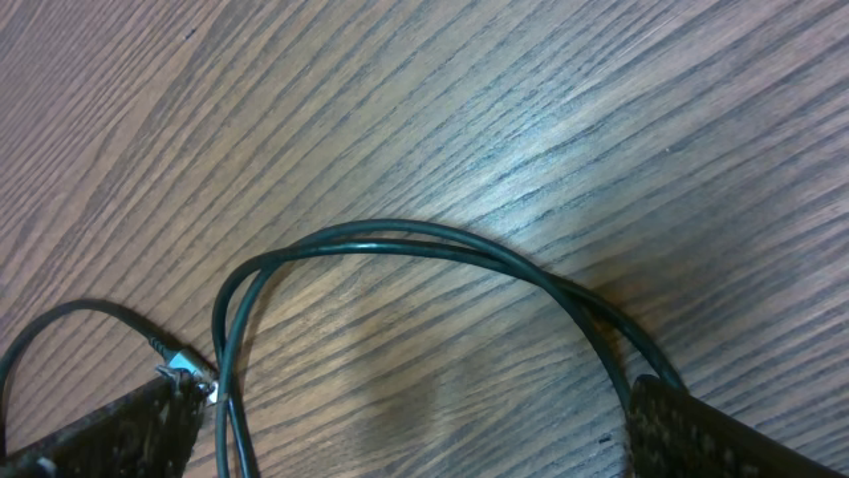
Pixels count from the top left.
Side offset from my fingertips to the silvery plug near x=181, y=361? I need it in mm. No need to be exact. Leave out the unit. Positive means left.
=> 105
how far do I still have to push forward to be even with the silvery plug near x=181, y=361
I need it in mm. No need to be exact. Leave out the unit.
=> 75
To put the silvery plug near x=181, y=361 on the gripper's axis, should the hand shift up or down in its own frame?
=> down
